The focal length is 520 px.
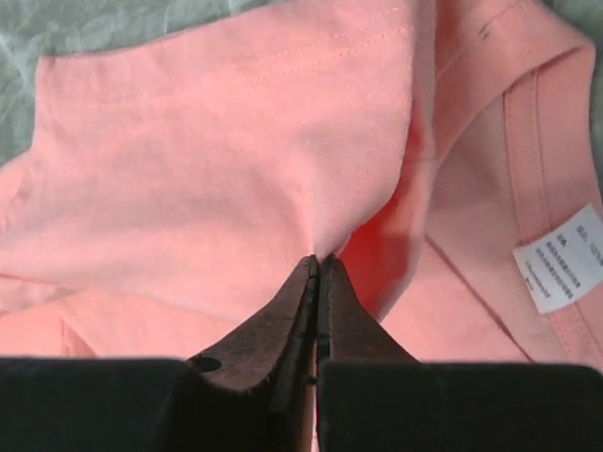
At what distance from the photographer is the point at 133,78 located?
0.223 metres

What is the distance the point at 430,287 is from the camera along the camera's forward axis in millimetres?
199

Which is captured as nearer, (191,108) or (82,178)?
(191,108)

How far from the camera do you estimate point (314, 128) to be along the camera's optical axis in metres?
0.178

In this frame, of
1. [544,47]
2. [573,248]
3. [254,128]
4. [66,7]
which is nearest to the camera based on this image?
[544,47]

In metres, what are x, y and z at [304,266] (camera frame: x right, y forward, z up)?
(0.001, 0.138, -0.011)

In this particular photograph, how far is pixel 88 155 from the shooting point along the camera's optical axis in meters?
0.239

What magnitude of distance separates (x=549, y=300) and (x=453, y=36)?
0.329 ft

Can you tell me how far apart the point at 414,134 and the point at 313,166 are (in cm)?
3.7

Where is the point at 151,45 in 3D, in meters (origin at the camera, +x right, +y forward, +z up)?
(-0.062, 0.217, 0.075)

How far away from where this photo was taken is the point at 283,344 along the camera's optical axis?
8.7 cm

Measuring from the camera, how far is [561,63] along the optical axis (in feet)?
0.522

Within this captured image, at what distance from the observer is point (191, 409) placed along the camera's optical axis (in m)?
0.038

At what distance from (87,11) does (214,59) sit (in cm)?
7.1

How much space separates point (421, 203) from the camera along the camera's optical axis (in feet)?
0.514

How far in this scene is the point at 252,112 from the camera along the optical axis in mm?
197

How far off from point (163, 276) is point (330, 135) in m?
0.097

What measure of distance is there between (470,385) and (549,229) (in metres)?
0.164

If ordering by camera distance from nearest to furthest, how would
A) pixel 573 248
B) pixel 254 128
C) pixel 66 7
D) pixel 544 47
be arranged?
1. pixel 544 47
2. pixel 573 248
3. pixel 254 128
4. pixel 66 7

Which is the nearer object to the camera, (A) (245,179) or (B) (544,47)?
(B) (544,47)

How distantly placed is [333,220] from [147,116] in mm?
111

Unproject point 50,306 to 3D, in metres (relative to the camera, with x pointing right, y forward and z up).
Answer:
(-0.126, 0.271, -0.041)

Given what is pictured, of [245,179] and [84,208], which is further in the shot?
[84,208]
